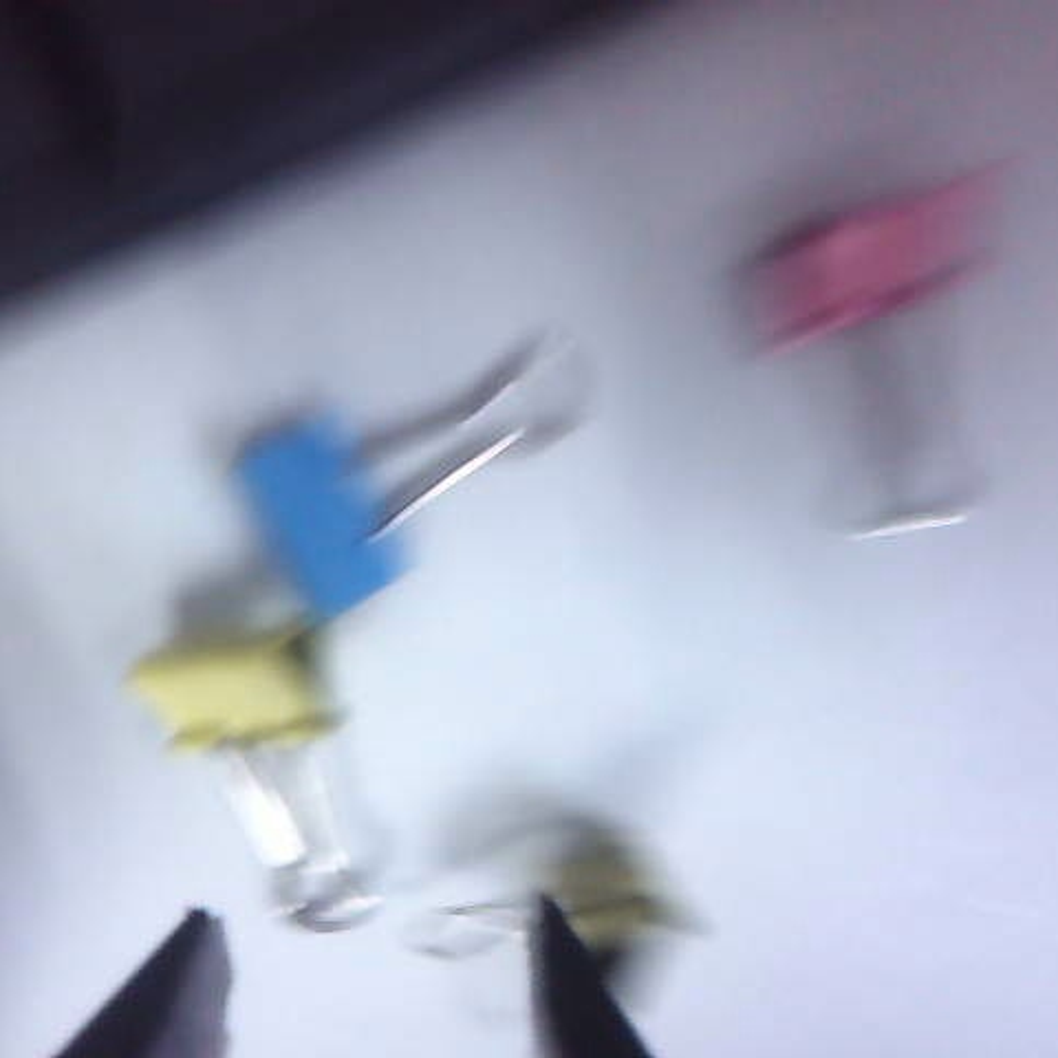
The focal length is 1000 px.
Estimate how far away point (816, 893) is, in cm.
15.6
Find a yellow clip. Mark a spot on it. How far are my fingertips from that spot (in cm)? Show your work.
Where the fingertips would meet: pixel (377, 932), depth ≈ 9.5 cm
Yellow clip: pixel (247, 688), depth ≈ 12.4 cm
Forward = object depth - fingertip depth = 12.4 - 9.5 = 2.9 cm
Right of the fingertips ≈ -1.9 cm
Down from the fingertips ≈ -1.8 cm
Distance = √(forward² + right² + down²) = √(2.9² + (-1.9)² + (-1.8)²) = 3.9 cm
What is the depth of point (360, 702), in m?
0.14
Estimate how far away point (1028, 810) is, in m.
0.16
